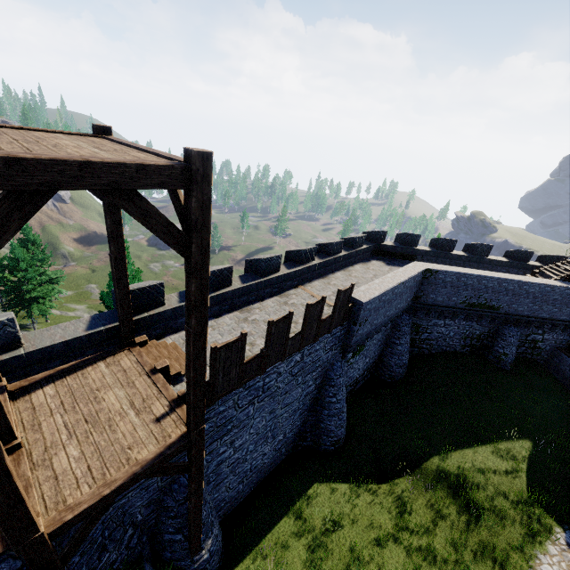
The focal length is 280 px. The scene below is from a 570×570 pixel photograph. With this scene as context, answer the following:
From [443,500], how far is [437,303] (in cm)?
1136

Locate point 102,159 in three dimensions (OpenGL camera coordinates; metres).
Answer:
(-2.03, 1.39, -3.18)

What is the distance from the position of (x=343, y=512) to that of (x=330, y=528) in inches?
34.6

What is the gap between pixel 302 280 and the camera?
1595cm

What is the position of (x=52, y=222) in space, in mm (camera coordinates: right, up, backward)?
(-63090, 17074, -77500)

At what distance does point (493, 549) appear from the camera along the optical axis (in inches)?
447

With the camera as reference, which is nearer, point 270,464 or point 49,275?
point 270,464

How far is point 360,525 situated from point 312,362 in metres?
7.34

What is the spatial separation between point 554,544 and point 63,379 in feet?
61.4

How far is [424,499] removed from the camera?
13500 mm

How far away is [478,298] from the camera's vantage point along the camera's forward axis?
64.5 feet

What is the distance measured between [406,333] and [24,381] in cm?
1998

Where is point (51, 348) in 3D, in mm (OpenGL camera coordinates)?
(-6546, -1783, -7980)

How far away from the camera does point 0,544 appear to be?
4.68 meters

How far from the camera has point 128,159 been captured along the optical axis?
11.4 ft

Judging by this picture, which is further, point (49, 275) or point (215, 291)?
point (49, 275)

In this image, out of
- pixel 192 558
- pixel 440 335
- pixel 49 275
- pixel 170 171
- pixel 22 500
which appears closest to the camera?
pixel 170 171

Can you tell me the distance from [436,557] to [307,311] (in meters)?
11.1

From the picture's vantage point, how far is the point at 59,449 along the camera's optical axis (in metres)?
5.93

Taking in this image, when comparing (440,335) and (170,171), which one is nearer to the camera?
(170,171)

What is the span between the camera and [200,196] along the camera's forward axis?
415 centimetres

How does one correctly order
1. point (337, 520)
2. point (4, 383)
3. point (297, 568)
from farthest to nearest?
point (337, 520), point (297, 568), point (4, 383)

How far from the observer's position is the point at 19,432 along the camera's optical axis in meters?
6.06
